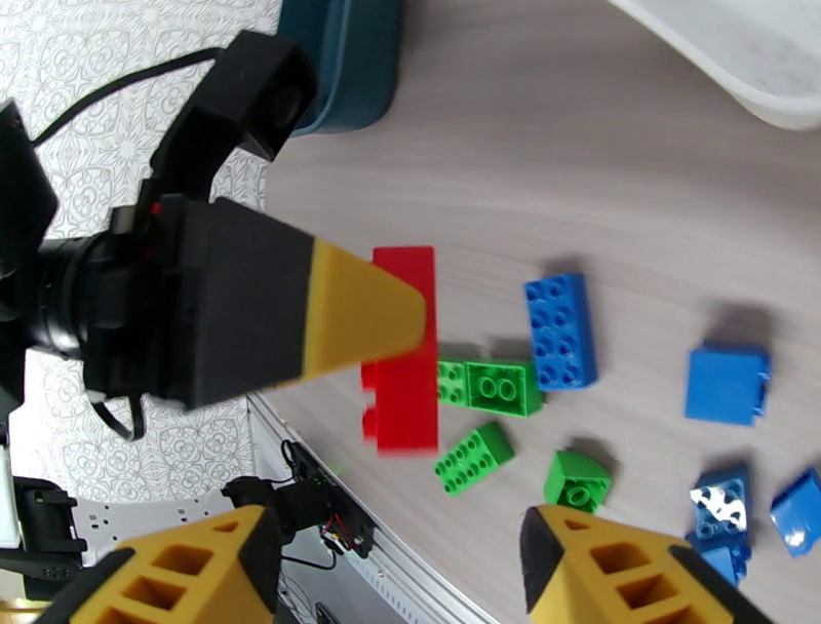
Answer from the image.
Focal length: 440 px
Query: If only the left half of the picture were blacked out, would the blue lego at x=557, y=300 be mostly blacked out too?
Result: no
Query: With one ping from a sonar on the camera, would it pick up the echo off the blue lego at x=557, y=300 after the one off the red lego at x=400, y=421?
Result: yes
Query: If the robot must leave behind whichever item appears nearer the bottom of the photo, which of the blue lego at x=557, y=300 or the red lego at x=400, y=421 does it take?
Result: the blue lego
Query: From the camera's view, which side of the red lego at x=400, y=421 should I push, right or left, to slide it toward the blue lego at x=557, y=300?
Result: left
